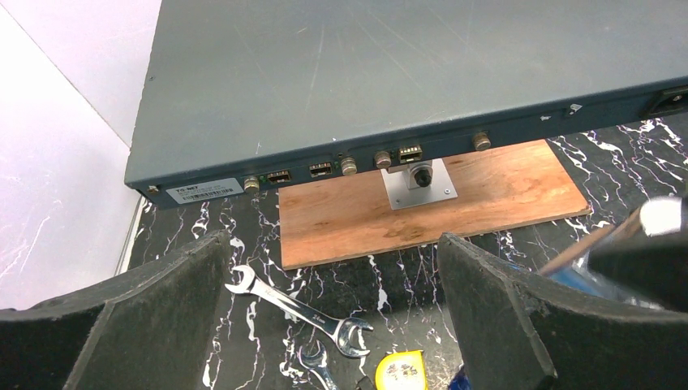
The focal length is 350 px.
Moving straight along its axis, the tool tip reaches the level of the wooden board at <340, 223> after 22.5 cm.
